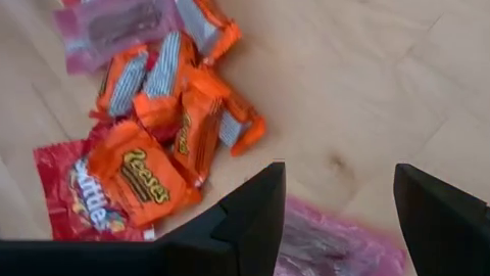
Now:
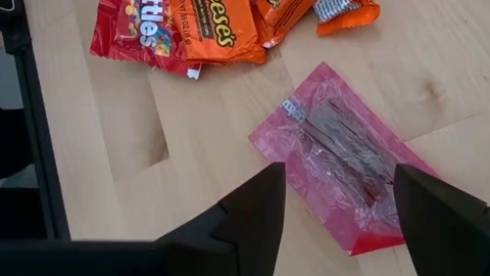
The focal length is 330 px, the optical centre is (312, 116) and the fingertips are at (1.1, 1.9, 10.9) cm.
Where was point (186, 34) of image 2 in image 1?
[128, 207]
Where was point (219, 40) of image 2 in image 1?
[157, 199]
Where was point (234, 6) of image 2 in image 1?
[157, 166]
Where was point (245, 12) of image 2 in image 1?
[168, 167]
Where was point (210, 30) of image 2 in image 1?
[147, 194]
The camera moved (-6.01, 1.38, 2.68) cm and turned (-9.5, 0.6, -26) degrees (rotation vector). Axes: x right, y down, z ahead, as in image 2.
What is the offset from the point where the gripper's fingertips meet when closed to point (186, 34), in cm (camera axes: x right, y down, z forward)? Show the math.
In image 1: (128, 207)
Lens distortion: small
Corrected for the turn = (128, 207) rotated by (9.5, -0.6, 26) degrees = (116, 63)
Disparity in x = 116 - 186 = -70 px
Pixels from centre = 116 - 312 = -196 px
Depth = (focal length * move right - pixels from centre * move ahead) / disparity = (330 * (-6.01) - (-196) * 2.68) / (-70) = (-1983.3 - (-525.28)) / (-70) = -1458.02 / (-70) = 20.8 cm
Right of the camera = (x - centre x) * depth / focal length = (186 - 312) * 20.8 / 330 = -7.9 cm
Down from the camera = (y - centre y) * depth / focal length = (34 - 116) * 20.8 / 330 = -5.2 cm
From the fingertips = (right, down, depth) - fingertips = (-7.9, -5.2, 20.8) - (1.1, 1.9, 10.9) = (-9.0, -7.1, 9.9) cm
Between the fingers? no
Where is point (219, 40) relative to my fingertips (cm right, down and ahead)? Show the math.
In image 1: (157, 199)
Lens distortion: small
Corrected for the turn = (157, 199) rotated by (9.5, -0.6, 26) degrees = (146, 69)
Disparity in x = 146 - 219 = -73 px
Pixels from centre = 146 - 312 = -166 px
Depth = (focal length * move right - pixels from centre * move ahead) / disparity = (330 * (-6.01) - (-166) * 2.68) / (-73) = (-1983.3 - (-444.88)) / (-73) = -1538.42 / (-73) = 21.1 cm
Right of the camera = (x - centre x) * depth / focal length = (219 - 312) * 21.1 / 330 = -5.9 cm
Down from the camera = (y - centre y) * depth / focal length = (40 - 116) * 21.1 / 330 = -4.9 cm
From the fingertips = (right, down, depth) - fingertips = (-5.9, -4.9, 21.1) - (1.1, 1.9, 10.9) = (-7.0, -6.8, 10.2) cm
Between the fingers? no
